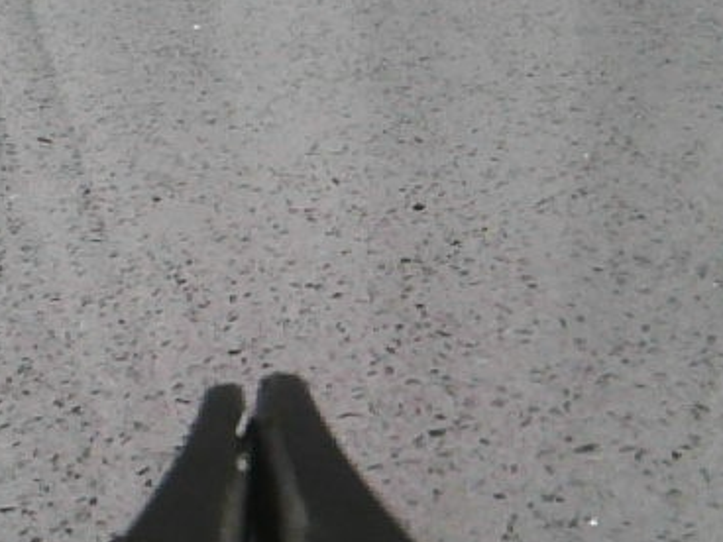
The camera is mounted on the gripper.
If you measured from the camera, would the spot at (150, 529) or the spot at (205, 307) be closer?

spot at (150, 529)

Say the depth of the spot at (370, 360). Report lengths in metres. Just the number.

0.220

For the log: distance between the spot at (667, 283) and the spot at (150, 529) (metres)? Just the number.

0.183

